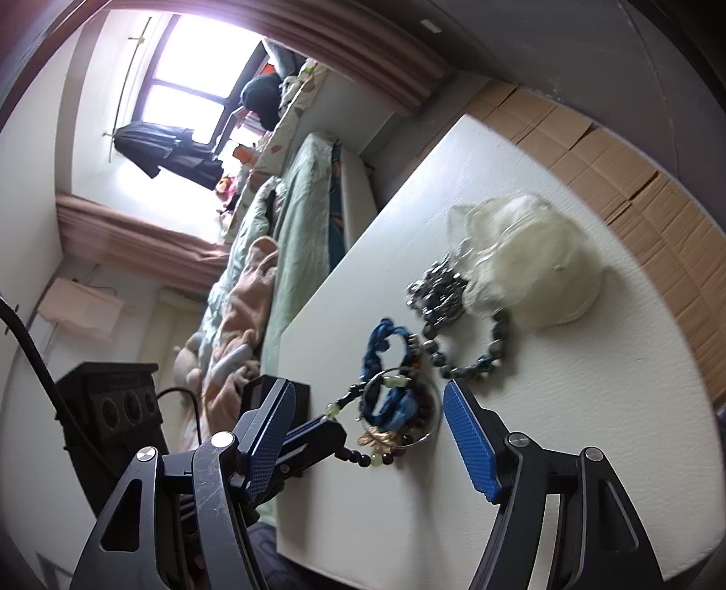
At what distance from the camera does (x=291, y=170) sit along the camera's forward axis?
1.354 m

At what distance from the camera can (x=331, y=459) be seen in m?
0.231

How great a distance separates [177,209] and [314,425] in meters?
2.610

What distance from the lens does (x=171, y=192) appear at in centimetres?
204.5

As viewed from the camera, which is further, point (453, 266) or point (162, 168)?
point (162, 168)

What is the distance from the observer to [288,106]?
1482mm

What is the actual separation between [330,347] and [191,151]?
242.2cm

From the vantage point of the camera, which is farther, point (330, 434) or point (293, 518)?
point (293, 518)

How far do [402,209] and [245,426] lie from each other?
24.3cm

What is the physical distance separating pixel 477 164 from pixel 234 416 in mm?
550

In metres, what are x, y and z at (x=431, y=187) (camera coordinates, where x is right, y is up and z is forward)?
(0.062, 0.099, 0.241)

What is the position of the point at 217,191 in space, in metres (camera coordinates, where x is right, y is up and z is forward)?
(-1.449, 1.054, 2.407)

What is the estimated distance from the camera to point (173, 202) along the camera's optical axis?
201.3 cm

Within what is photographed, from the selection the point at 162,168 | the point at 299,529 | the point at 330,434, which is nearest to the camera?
the point at 330,434

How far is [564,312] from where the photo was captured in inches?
4.19

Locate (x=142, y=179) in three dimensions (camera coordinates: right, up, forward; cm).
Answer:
(-208.5, 113.8, 188.9)

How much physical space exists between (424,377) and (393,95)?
1558 mm

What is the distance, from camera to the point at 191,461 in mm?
65

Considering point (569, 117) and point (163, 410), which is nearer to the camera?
point (569, 117)

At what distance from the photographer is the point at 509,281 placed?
0.406ft

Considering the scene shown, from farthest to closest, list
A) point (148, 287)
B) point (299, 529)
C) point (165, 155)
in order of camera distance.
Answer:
point (148, 287) → point (165, 155) → point (299, 529)

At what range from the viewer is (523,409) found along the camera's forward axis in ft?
0.363

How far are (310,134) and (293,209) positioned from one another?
863mm
